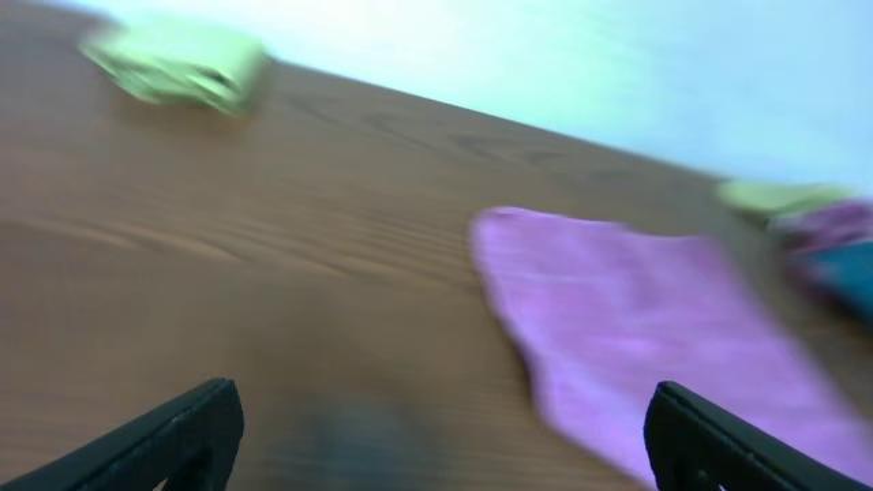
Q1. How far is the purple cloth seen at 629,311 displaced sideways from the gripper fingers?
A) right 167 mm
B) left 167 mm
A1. A

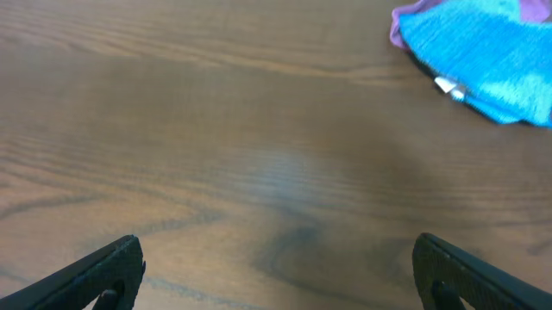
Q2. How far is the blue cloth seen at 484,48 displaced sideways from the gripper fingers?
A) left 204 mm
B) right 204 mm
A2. B

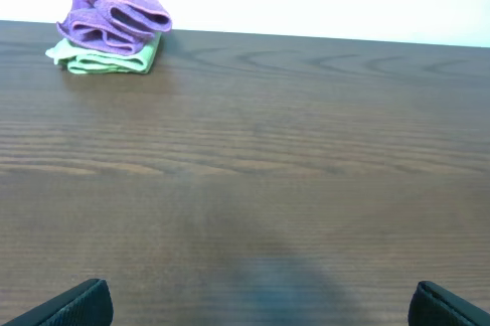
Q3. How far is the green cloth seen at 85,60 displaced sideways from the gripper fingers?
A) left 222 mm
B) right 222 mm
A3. A

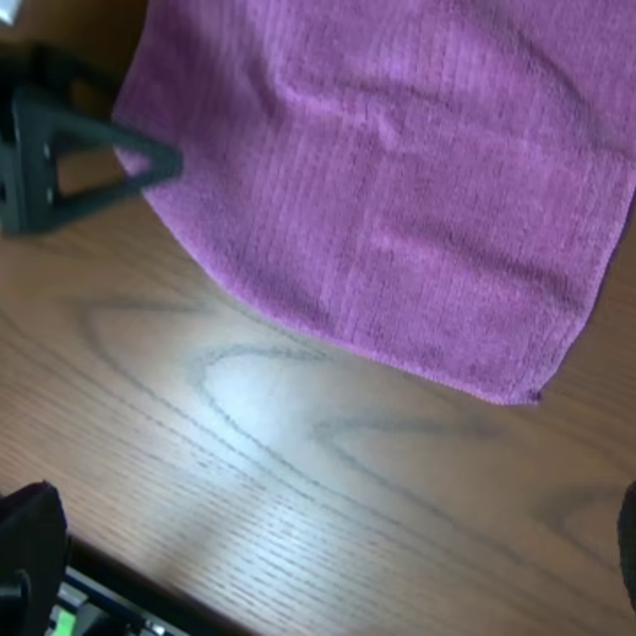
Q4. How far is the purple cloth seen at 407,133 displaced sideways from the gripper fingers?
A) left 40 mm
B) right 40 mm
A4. B

